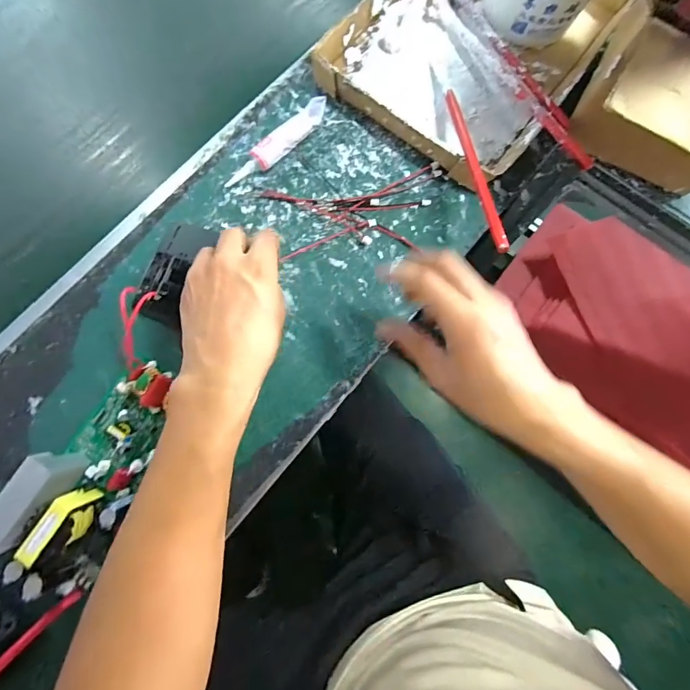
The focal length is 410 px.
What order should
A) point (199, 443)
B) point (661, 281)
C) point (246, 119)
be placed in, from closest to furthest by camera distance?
point (199, 443)
point (246, 119)
point (661, 281)

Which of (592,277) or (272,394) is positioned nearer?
(272,394)

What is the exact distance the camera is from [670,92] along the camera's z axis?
0.931 ft

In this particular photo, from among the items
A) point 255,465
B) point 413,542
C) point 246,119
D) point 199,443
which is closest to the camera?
point 199,443

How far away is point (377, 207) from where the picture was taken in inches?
16.08

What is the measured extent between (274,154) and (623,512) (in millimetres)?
420

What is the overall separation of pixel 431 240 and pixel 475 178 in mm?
73

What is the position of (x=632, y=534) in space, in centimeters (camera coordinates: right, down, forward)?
(20.6, 13.2, 31.4)

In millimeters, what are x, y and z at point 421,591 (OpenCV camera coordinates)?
(84, 269, 495)

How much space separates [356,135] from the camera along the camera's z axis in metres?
0.422

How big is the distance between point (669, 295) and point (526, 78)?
0.580 meters

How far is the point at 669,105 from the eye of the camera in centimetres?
28.7

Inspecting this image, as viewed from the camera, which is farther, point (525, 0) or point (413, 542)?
point (413, 542)

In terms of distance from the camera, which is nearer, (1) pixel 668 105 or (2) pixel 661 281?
(1) pixel 668 105

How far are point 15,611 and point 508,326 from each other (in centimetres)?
42.3

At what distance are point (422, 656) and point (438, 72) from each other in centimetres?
56.6

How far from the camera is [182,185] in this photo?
41.6 cm

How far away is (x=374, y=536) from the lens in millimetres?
529

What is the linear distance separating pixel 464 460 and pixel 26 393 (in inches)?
20.42

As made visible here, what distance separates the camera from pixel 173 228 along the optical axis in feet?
1.330

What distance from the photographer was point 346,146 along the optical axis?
1.377ft

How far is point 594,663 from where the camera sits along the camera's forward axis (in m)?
0.361

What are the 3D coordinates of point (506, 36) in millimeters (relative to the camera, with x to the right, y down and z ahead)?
(185, -357, 434)
